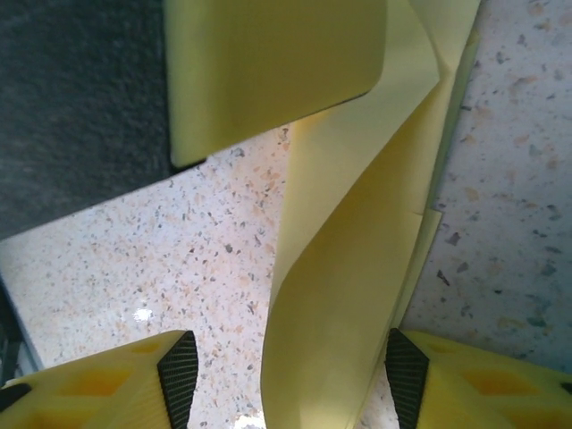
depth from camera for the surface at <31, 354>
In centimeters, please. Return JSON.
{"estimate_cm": 28.3}
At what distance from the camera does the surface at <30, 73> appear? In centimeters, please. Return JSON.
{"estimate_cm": 3.3}
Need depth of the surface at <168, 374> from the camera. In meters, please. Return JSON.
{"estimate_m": 0.073}
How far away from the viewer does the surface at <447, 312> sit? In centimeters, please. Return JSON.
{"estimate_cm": 8.7}
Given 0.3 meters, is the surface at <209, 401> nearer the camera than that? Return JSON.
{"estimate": true}
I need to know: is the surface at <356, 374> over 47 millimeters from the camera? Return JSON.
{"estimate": true}
